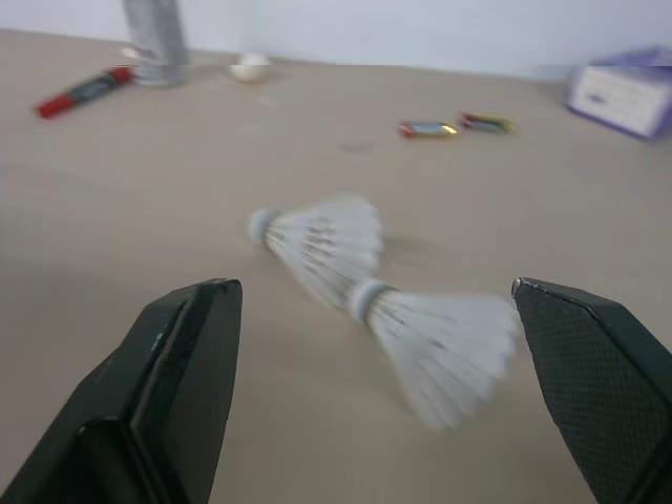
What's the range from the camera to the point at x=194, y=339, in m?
0.068m from the camera.
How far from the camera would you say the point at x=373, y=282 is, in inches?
9.1in, roughly.
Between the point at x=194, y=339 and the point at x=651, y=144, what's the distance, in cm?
I'd say 57.7cm.
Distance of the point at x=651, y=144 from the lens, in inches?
I'd estimate 18.5in.
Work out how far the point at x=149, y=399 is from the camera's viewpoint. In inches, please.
Close to 2.2in.
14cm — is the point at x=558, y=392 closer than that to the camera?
Yes.
